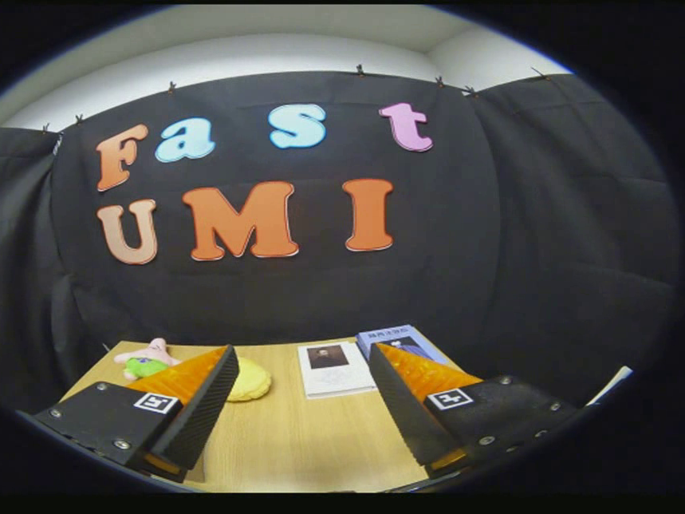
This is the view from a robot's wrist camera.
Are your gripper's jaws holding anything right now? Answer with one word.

No

If you measured straight from the blue book located at [398, 338] to the table located at [296, 440] with a ruler, what would you get in centimetres? Leave out the unit.

48.8

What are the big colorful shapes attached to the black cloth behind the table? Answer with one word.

Letters

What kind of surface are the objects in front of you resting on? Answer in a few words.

A light wooden table

i need the depth for the plush toy located at [145, 359]
Answer in centimetres. Leave out the unit.

50.0

